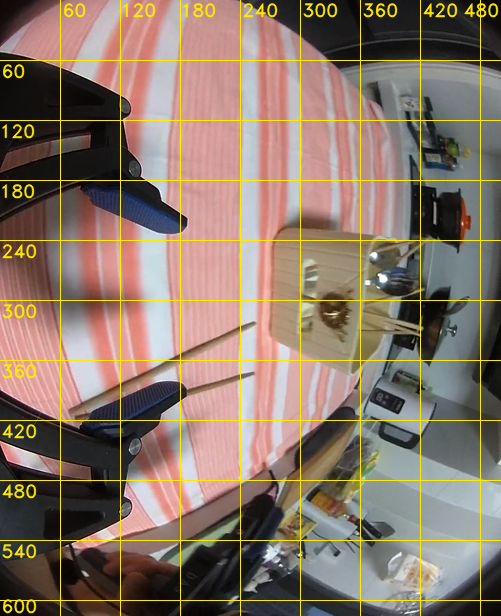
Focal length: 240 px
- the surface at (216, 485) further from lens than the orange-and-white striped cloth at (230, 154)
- yes
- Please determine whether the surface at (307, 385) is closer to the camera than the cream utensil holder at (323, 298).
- no
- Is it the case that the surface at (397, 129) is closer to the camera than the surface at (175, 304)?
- no
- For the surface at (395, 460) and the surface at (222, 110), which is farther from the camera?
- the surface at (395, 460)
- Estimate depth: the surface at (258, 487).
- roughly 0.366 meters
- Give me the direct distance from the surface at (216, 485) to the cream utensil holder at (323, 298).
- roughly 0.358 meters
